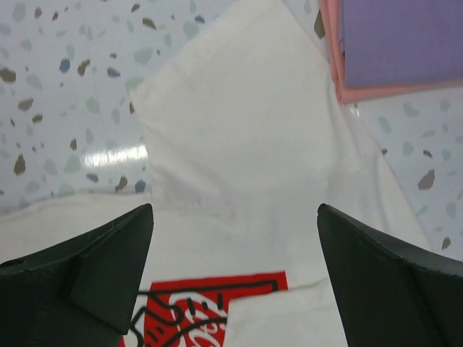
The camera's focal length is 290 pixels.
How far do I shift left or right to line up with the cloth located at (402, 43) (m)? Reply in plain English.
Should be 0.137 m right.
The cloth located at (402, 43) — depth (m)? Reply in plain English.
The depth is 0.232 m.
